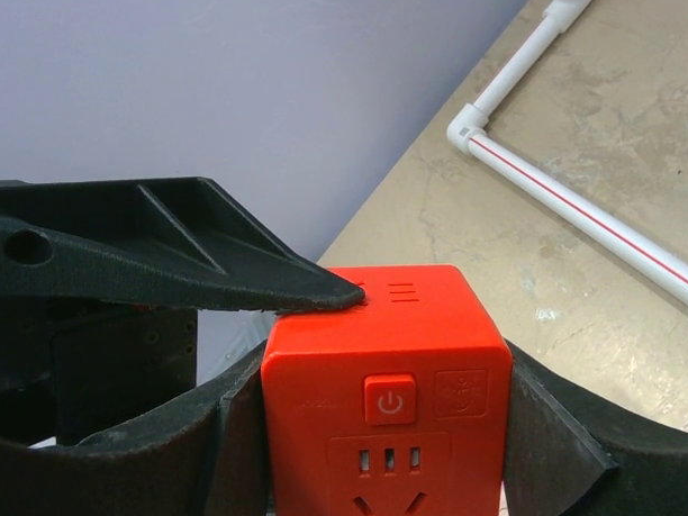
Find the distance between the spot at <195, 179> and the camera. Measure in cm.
around 17.4 cm
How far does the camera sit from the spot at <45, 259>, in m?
around 0.123 m
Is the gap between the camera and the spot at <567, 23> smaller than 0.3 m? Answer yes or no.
no
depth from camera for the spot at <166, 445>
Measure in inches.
around 2.7 in
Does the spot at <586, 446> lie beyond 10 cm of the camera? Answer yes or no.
no
